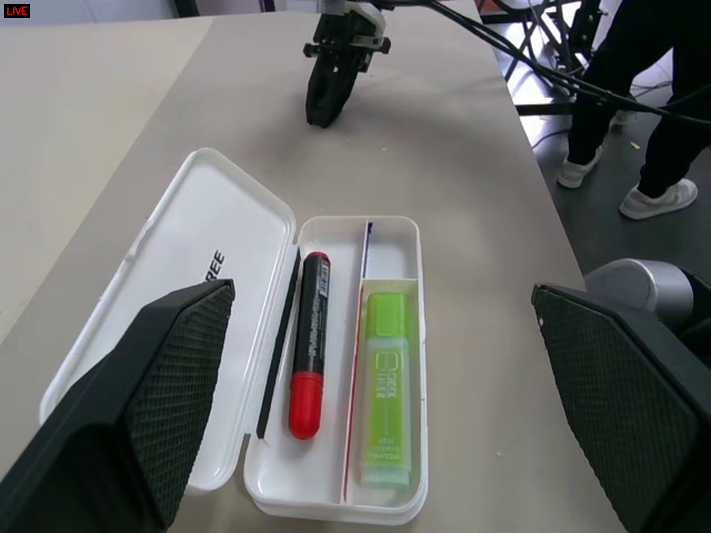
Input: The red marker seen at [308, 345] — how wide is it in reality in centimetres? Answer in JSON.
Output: {"estimate_cm": 1.6}
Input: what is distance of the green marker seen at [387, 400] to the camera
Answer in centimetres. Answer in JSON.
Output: {"estimate_cm": 22.9}
